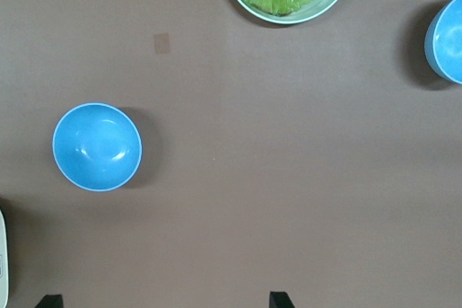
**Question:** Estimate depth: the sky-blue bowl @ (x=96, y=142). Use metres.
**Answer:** 0.57 metres.

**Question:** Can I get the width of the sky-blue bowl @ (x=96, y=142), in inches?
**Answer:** 5 inches.

